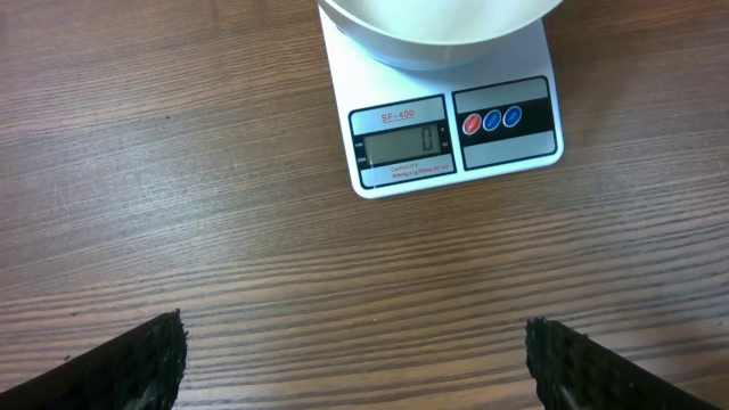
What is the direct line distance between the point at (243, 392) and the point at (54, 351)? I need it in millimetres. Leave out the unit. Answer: 145
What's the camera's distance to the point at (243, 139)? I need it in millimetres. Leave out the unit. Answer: 278
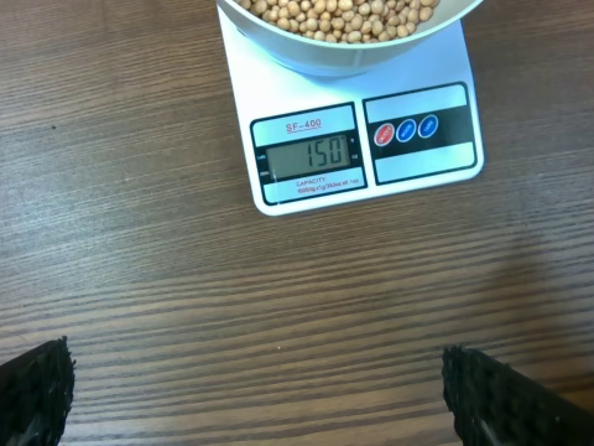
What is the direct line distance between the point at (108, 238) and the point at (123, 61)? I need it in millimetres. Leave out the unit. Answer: 124
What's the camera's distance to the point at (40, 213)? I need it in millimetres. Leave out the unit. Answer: 265
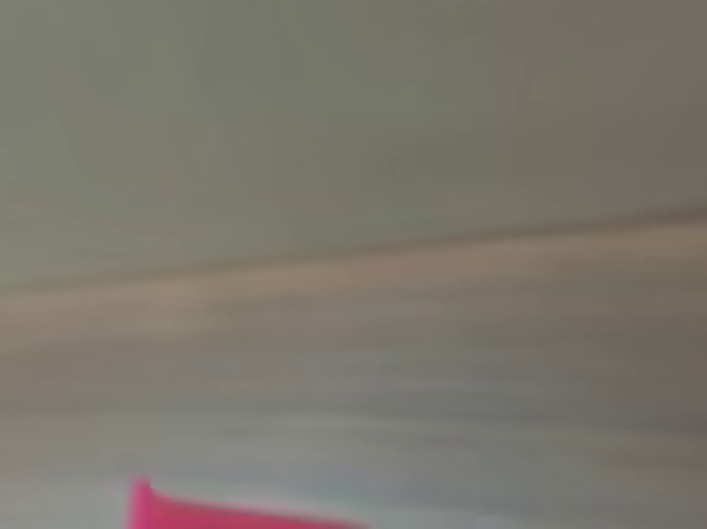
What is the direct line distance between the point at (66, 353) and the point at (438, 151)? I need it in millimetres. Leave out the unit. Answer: 284
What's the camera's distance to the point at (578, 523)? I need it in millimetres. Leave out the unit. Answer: 410
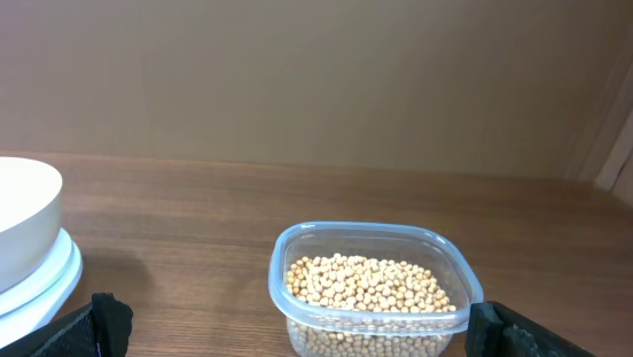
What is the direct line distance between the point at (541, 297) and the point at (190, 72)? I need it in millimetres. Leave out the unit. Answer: 542
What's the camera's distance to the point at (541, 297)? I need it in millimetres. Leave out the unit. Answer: 390
